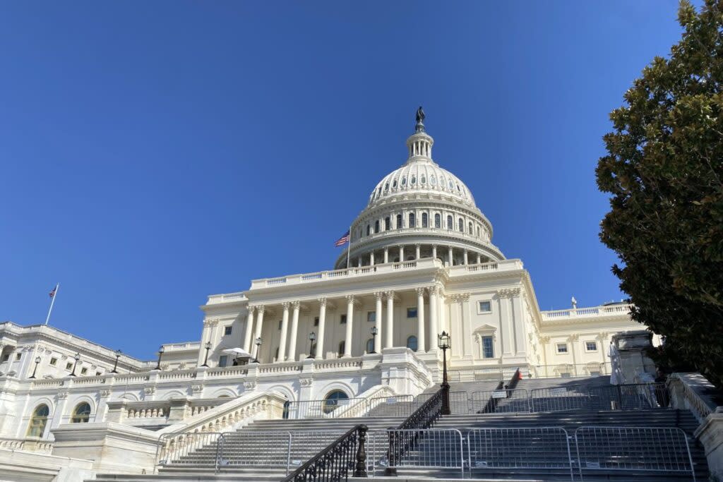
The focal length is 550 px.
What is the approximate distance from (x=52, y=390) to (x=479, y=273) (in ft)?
129

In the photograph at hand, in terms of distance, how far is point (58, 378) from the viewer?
42719 millimetres

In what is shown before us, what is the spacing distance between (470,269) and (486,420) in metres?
41.8

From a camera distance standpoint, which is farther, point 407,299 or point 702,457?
point 407,299

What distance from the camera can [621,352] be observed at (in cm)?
2373

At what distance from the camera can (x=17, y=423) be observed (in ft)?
140

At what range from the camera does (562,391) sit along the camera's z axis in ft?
100

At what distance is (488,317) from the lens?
54438 millimetres

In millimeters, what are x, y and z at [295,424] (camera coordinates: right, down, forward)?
(-2428, 6752, 20359)

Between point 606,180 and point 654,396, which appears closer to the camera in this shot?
point 606,180

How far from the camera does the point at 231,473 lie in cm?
1499

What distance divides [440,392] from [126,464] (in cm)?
1078

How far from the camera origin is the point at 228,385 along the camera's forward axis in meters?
37.4

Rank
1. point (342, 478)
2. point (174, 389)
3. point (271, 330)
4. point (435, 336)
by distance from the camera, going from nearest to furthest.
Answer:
point (342, 478) < point (174, 389) < point (435, 336) < point (271, 330)

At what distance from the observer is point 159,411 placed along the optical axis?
23.5m

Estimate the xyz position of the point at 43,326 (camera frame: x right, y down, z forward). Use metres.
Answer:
(-44.39, 11.92, 77.25)

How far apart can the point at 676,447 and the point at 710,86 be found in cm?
855

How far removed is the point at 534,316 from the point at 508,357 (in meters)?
14.6

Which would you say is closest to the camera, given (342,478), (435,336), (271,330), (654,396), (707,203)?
(707,203)

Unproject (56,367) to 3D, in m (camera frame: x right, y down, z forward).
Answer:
(-42.90, 17.79, 77.94)

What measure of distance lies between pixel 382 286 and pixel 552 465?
143ft

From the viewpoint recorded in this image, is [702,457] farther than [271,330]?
No

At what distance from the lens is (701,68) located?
1211 cm
